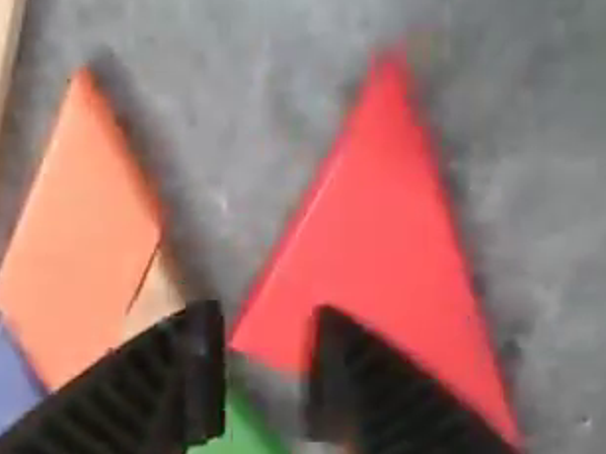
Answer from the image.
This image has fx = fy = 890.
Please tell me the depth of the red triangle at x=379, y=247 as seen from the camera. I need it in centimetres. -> 17.0
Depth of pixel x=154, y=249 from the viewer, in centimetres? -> 16.8
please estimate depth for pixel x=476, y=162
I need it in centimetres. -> 16.9
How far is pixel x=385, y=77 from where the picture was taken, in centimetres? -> 15.8
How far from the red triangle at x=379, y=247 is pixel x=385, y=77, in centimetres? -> 3.2
